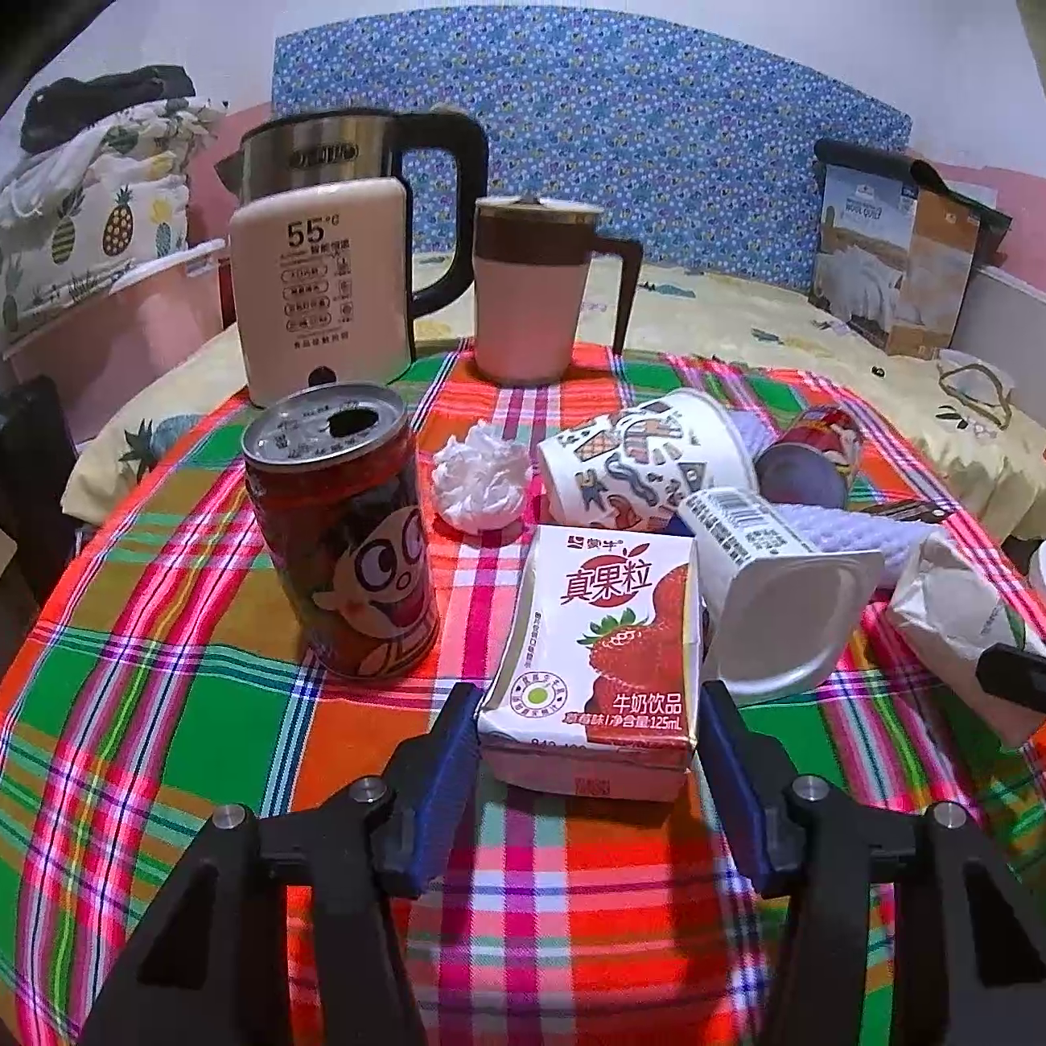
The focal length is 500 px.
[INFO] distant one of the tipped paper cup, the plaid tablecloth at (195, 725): The tipped paper cup
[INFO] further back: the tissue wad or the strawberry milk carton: The tissue wad
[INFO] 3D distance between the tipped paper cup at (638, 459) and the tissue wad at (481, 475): 6.4 centimeters
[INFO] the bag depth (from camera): 14.7 centimeters
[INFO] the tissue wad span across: 4.1 centimeters
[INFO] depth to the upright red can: 11.3 centimeters
